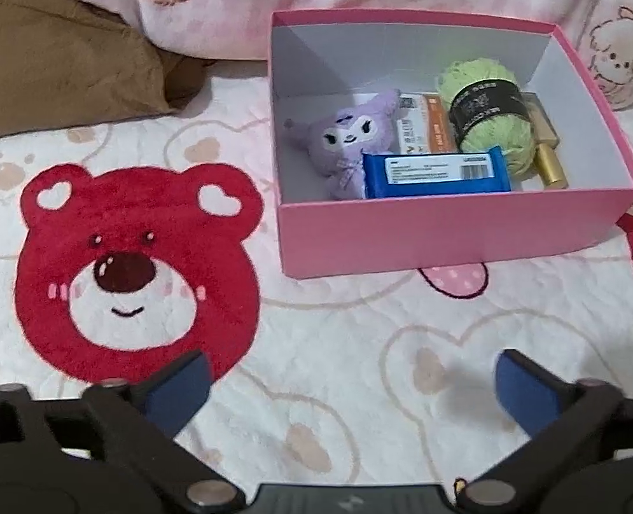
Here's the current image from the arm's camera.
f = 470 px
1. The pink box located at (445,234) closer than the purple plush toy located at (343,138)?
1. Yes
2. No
1
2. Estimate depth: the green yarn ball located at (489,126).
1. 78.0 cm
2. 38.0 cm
2
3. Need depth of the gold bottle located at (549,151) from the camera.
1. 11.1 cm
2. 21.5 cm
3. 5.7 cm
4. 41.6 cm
4
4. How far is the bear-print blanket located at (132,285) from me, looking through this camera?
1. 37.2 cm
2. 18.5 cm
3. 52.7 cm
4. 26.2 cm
1
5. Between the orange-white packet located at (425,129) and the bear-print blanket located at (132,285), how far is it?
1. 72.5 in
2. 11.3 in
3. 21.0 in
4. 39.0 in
2
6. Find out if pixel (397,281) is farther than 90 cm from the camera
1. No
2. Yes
1
